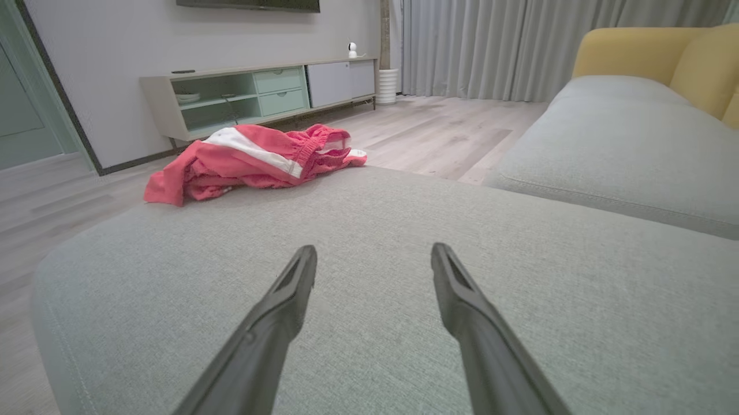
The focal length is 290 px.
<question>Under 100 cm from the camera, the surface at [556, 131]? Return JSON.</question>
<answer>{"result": true}</answer>
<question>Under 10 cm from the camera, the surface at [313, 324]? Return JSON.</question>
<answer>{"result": false}</answer>
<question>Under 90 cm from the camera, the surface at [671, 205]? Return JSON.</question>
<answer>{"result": true}</answer>
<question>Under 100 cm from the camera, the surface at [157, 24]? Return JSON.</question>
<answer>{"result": false}</answer>
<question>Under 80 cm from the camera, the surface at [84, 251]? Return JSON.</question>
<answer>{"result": true}</answer>
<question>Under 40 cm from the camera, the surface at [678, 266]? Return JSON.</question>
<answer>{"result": true}</answer>
